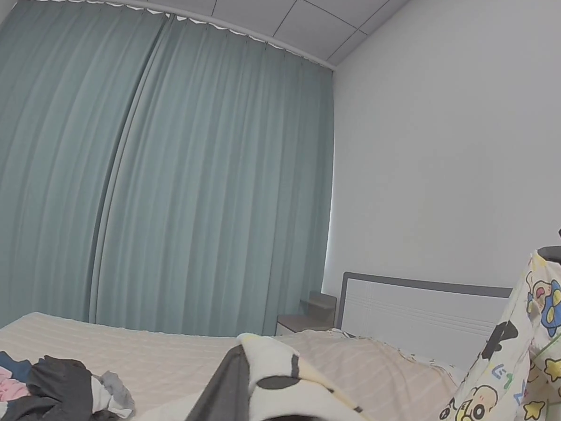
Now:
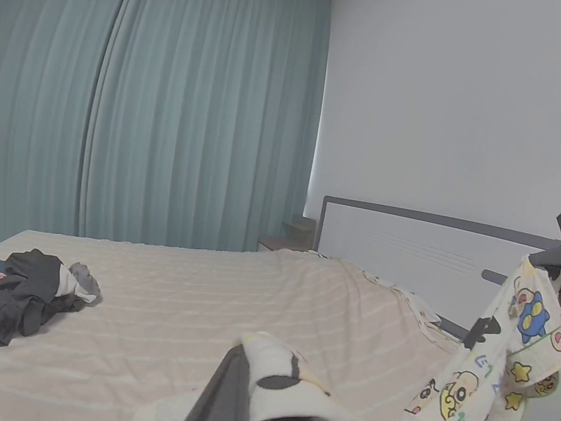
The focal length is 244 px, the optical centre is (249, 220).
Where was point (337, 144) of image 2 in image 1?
[353, 220]
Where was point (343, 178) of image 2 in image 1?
[362, 253]
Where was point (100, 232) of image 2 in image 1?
[112, 315]
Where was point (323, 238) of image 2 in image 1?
[346, 316]
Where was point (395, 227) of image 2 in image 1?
[424, 301]
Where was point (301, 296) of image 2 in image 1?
[344, 387]
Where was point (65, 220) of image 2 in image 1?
[75, 303]
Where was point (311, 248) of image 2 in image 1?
[334, 326]
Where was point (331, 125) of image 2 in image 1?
[343, 201]
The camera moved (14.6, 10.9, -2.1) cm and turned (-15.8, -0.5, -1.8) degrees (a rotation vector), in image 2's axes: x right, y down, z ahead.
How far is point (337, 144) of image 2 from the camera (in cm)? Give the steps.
Match in image 1: (353, 220)
Lens distortion: too large to triangulate
Depth by eye ≈ 172.3 cm
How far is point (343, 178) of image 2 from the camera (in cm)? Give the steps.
Match in image 1: (362, 253)
Lens distortion: too large to triangulate
Depth by eye ≈ 163.3 cm
